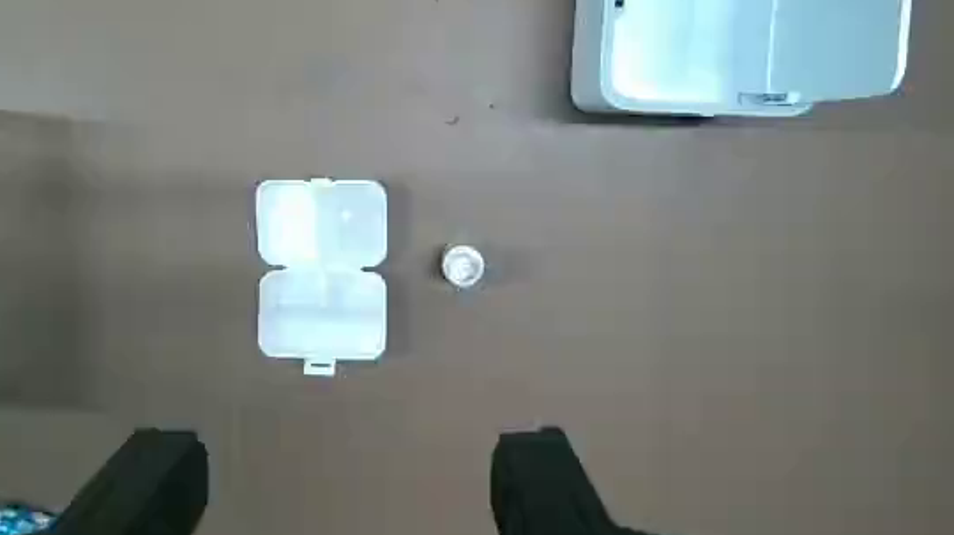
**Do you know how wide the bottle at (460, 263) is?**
approximately 39 millimeters

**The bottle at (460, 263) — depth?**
approximately 552 millimeters

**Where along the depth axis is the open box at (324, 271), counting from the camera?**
approximately 587 millimeters

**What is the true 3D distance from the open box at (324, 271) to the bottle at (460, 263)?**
approximately 119 millimeters

